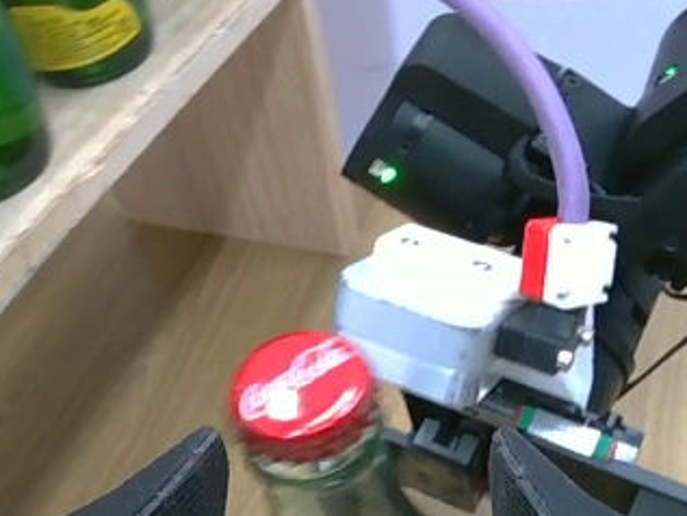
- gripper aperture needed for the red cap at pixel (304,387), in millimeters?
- about 25 mm
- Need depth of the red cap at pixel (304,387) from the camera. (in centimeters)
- about 14.9 cm
